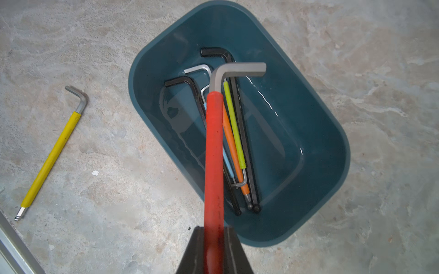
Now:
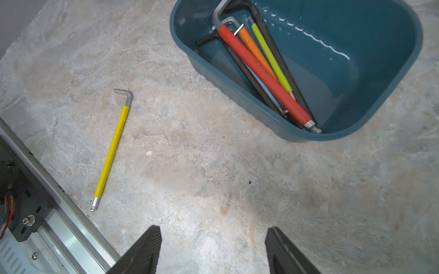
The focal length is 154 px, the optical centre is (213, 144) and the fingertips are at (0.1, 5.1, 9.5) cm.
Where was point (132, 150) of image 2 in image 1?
[77, 164]
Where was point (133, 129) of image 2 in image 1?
[81, 141]
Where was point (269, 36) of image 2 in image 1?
[237, 99]
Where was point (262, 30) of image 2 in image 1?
[233, 91]
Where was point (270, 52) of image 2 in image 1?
[235, 115]
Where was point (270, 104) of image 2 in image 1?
[225, 171]
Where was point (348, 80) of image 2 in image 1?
[295, 168]
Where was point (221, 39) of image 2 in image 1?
[191, 85]
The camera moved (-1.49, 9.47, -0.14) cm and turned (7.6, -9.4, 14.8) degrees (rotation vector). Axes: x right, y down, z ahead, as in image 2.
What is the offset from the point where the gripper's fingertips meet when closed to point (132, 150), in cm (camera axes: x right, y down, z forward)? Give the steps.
Same point in image 1: (77, 164)
Lens distortion: small
With the camera's turn undone = (77, 164) rotated by (-7.6, 9.4, -14.8) degrees = (123, 210)
Disparity in y = 210 − 150 = 60 px
Pixels from centre = 210 − 144 = 66 px
Depth = (focal length × move down − pixels from centre × move ahead) / disparity = (154 × 9.47 − 66 × (-0.14)) / 60 = (1458.38 − (-9.24)) / 60 = 1467.62 / 60 = 24.5 cm
Right of the camera = (x − centre x) × depth / focal length = (132 − 213) × 24.5 / 154 = -12.9 cm
Down from the camera = (y − centre y) × depth / focal length = (150 − 144) × 24.5 / 154 = 1.0 cm
Offset = (right, down, depth) − fingertips = (-12.9, 1.0, 24.5) − (0.1, 5.1, 9.5) = (-13.0, -4.1, 15.0) cm
Between the fingers? no
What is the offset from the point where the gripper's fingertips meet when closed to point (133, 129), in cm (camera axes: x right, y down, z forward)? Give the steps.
Same point in image 1: (81, 141)
Lens distortion: small
With the camera's turn undone = (81, 141) rotated by (-7.6, 9.4, -14.8) degrees = (123, 188)
Disparity in y = 188 − 129 = 59 px
Pixels from centre = 188 − 144 = 44 px
Depth = (focal length × move down − pixels from centre × move ahead) / disparity = (154 × 9.47 − 44 × (-0.14)) / 59 = (1458.38 − (-6.16)) / 59 = 1464.54 / 59 = 24.8 cm
Right of the camera ≈ -12.9 cm
Down from the camera ≈ -2.2 cm
Offset = (right, down, depth) − fingertips = (-12.9, -2.2, 24.8) − (0.1, 5.1, 9.5) = (-13.0, -7.3, 15.3) cm
Between the fingers? no
